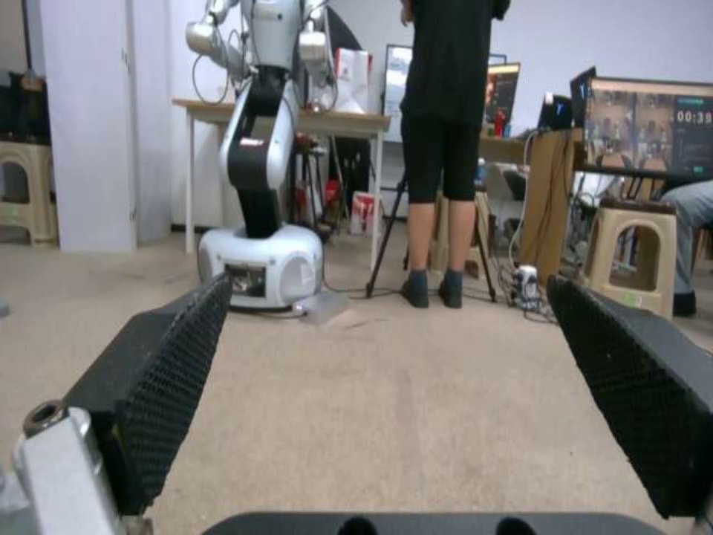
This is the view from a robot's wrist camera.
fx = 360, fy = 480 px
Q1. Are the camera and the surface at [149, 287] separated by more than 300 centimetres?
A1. no

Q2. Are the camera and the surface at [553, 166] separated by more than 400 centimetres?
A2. no

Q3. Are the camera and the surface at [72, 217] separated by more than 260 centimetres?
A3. no

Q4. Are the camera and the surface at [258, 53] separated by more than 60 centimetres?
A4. yes

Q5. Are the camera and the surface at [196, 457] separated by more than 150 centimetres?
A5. no

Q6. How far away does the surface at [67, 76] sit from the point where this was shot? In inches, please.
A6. about 61 inches

